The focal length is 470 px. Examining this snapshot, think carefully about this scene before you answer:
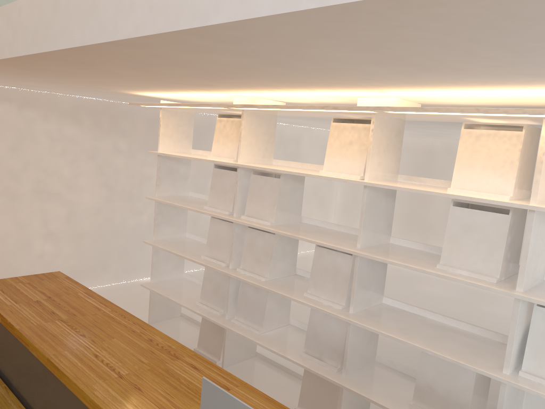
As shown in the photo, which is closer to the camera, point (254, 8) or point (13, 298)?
point (254, 8)

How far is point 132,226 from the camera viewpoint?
4855mm

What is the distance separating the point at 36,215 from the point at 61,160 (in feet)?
1.75

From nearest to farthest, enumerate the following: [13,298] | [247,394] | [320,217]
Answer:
[247,394], [13,298], [320,217]

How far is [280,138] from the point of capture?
20.6 feet

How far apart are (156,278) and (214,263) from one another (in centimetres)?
79

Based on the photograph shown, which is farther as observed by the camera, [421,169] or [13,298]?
[421,169]

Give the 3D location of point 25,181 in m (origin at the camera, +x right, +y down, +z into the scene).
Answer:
(-2.12, -0.19, 4.04)

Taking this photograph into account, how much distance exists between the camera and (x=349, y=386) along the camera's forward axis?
2272 millimetres

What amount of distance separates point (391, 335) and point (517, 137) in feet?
3.20

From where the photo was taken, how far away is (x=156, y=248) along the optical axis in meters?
3.55

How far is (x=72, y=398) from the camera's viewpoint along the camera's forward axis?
182 cm

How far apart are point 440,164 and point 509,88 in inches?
189

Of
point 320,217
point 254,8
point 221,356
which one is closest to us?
point 254,8

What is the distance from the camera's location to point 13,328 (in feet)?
7.31

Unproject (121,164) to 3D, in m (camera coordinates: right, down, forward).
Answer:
(-1.49, -0.40, 4.66)

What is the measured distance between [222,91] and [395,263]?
1343 mm

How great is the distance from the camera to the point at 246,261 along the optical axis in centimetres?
288

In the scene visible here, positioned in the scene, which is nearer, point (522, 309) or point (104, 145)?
point (522, 309)

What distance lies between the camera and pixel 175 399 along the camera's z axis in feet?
5.67

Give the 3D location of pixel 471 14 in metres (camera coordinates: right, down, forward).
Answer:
(0.35, -0.34, 0.84)

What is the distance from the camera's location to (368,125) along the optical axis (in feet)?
7.50

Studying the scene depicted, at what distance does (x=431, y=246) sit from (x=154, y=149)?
336cm
